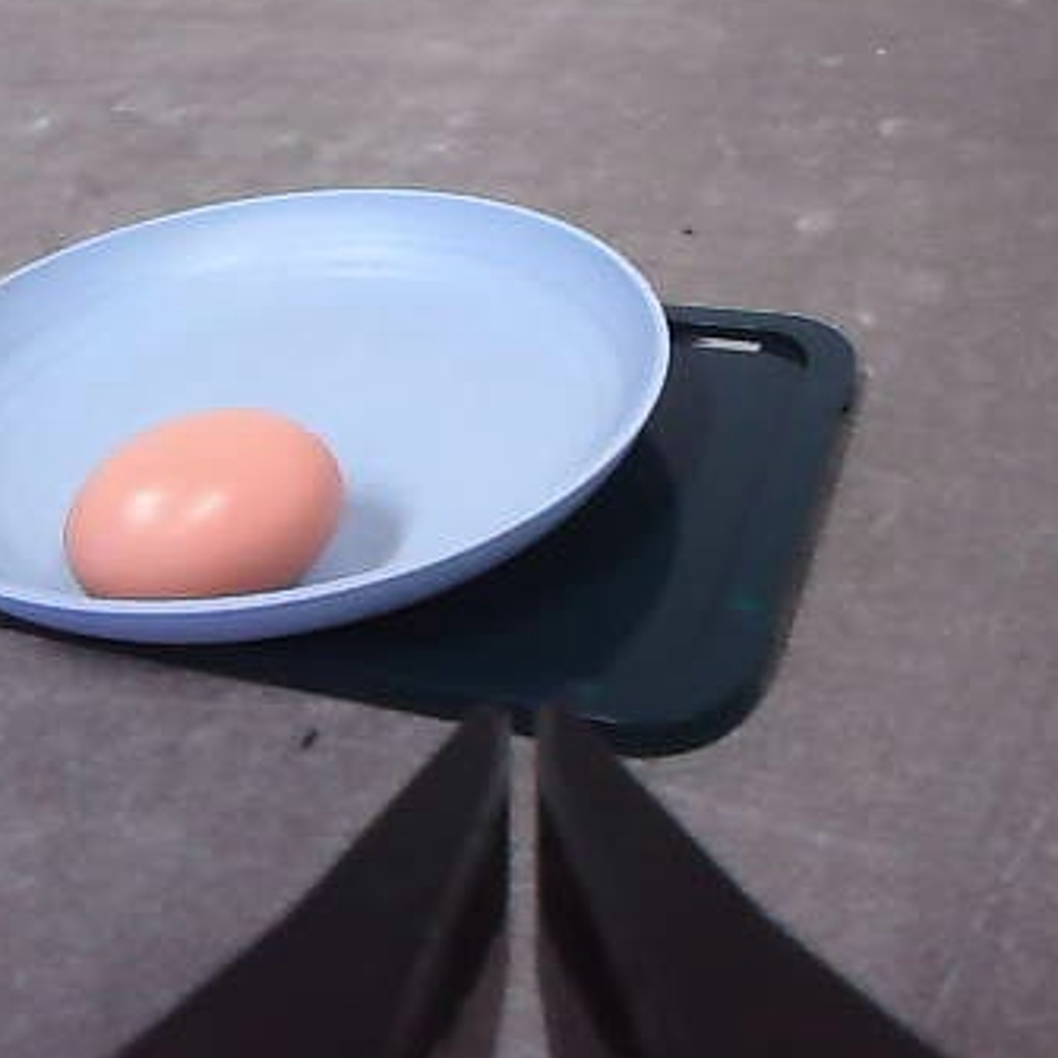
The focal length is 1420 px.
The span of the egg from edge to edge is 5 centimetres.
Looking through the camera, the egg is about 29 centimetres away.
